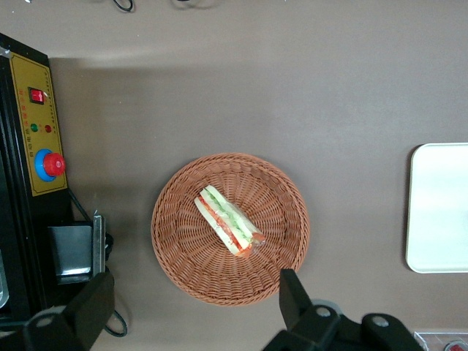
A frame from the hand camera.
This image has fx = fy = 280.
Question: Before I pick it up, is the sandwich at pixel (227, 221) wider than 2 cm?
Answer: Yes

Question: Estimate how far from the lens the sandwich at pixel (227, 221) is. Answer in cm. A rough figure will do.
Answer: Roughly 48 cm.

